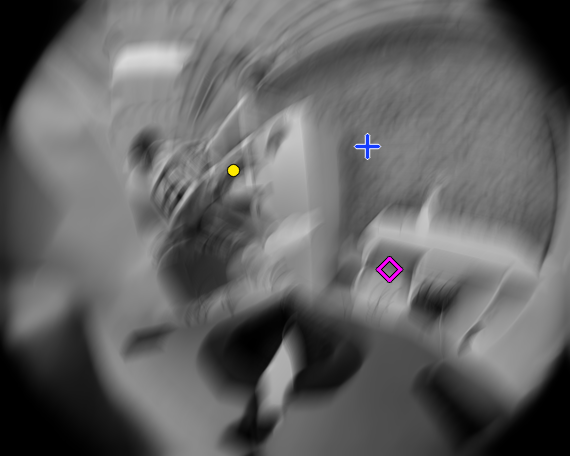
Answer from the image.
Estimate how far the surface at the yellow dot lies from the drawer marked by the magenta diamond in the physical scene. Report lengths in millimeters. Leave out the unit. 2514
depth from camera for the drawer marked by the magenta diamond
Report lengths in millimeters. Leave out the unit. 760
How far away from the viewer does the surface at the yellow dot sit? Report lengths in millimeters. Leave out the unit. 2201
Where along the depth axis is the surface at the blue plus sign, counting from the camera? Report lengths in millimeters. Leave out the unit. 1057
